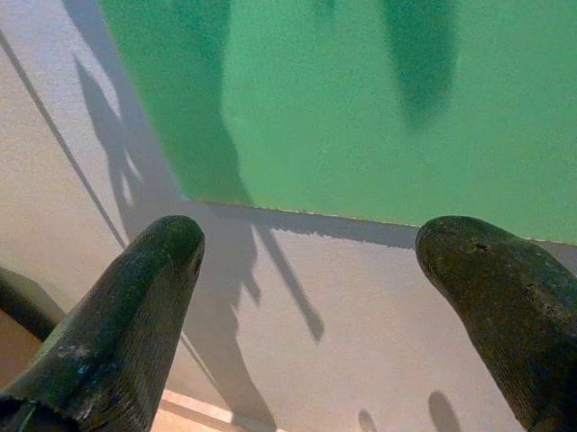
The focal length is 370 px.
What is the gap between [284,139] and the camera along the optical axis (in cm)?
19.0

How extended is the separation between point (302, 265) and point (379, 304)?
67mm

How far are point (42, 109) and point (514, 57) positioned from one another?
31.7 centimetres

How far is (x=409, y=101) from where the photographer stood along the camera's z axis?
0.490 ft

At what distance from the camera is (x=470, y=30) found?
0.12 metres

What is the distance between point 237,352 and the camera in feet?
1.54

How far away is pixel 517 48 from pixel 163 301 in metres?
0.14

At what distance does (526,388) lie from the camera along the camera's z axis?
0.07 meters

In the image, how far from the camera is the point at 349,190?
7.79 inches

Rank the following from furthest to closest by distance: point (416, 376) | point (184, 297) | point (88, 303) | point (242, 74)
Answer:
point (416, 376) → point (242, 74) → point (184, 297) → point (88, 303)

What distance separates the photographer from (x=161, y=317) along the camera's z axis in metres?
0.07

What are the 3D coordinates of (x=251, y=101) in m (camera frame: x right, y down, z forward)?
(-0.019, -0.055, 0.182)

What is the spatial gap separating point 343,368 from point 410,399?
7.3 cm

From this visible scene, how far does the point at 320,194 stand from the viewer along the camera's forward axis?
0.21 meters

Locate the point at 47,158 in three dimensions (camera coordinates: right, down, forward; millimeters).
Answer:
(-221, -49, 333)

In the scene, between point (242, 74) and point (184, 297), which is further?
point (242, 74)

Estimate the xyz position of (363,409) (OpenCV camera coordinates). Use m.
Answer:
(0.090, 0.239, 0.438)

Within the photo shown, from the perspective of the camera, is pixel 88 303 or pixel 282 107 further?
pixel 282 107

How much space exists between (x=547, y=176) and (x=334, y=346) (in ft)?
0.88

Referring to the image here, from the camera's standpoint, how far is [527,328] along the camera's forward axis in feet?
0.22

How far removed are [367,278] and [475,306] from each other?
0.19 metres

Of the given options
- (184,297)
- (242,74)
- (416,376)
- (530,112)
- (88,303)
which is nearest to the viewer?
(88,303)

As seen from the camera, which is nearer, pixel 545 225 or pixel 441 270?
pixel 441 270
